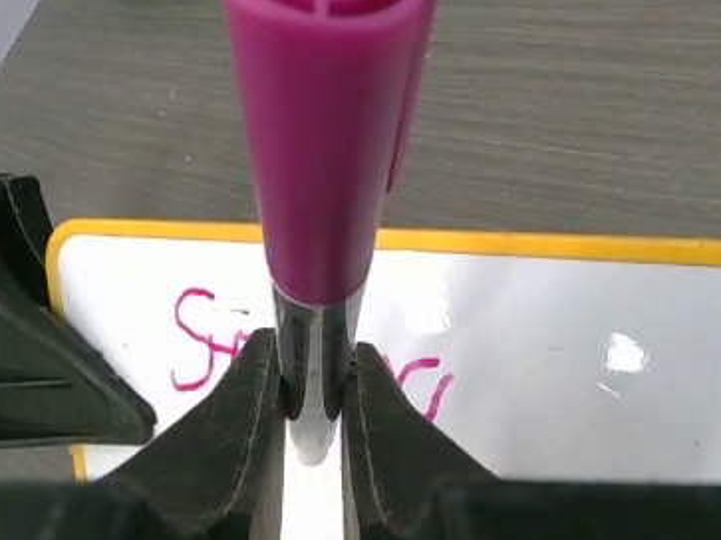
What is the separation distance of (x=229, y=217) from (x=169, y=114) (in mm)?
115

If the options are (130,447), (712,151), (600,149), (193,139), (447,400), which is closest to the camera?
(447,400)

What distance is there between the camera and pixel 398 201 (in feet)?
1.351

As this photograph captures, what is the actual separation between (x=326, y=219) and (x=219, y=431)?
0.140 feet

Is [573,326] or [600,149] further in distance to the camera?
[600,149]

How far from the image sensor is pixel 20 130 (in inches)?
24.27

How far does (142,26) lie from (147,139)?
11.8cm

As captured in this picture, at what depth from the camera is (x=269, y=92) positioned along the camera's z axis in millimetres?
48

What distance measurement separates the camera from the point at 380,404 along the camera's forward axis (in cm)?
10.6

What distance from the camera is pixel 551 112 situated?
391mm

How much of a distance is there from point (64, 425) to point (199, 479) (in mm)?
231

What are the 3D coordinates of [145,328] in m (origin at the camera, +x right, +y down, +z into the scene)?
(-0.077, 0.021, 0.274)

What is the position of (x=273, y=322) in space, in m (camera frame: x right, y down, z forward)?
(-0.028, 0.016, 0.244)

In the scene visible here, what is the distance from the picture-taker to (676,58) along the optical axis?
37.1 cm

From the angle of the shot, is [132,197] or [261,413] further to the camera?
[132,197]

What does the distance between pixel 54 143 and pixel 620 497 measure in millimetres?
612

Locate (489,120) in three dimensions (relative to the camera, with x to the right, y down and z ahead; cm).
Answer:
(6.7, -7.8, 40.6)

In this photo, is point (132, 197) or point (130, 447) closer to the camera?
point (130, 447)

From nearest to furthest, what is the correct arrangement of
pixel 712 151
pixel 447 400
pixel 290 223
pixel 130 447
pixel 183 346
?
pixel 290 223
pixel 447 400
pixel 183 346
pixel 130 447
pixel 712 151

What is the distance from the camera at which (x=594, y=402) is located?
0.657 feet

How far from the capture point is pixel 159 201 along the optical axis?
0.500 m

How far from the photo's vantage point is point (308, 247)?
6.6 cm

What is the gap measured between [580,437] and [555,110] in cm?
22.6
